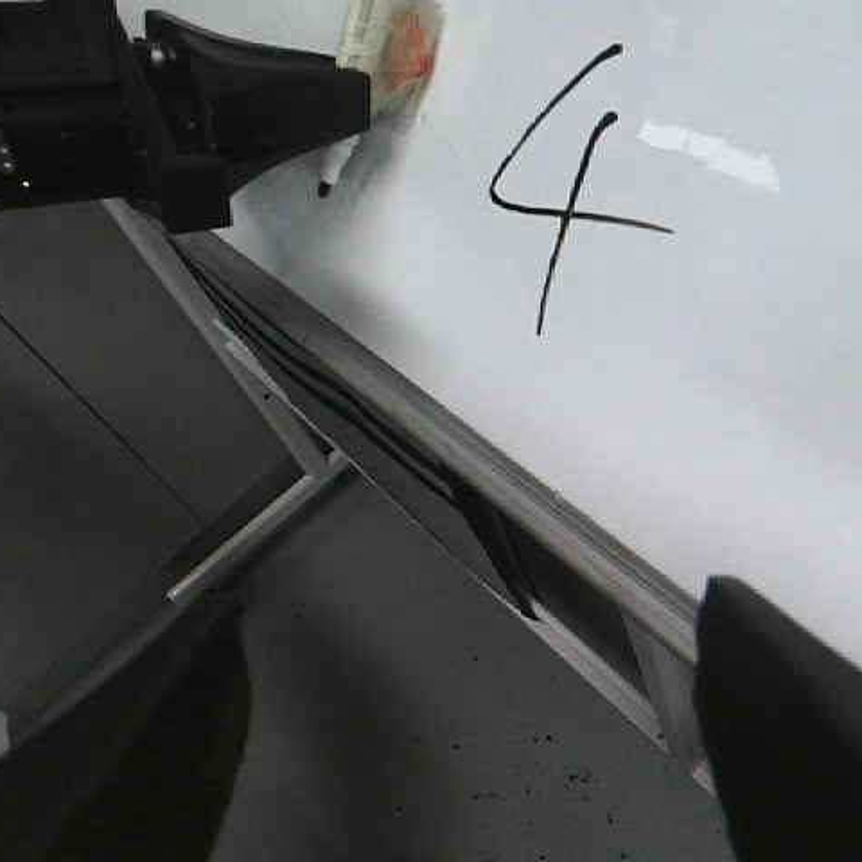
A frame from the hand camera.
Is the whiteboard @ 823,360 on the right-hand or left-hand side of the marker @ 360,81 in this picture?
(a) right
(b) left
(a) right
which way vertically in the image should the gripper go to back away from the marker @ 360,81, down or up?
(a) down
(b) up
(a) down
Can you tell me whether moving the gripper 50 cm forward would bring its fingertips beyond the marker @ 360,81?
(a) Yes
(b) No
(a) Yes
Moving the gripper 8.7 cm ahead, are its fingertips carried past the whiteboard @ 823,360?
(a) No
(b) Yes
(a) No
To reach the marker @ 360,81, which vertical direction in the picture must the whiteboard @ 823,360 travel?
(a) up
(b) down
(a) up
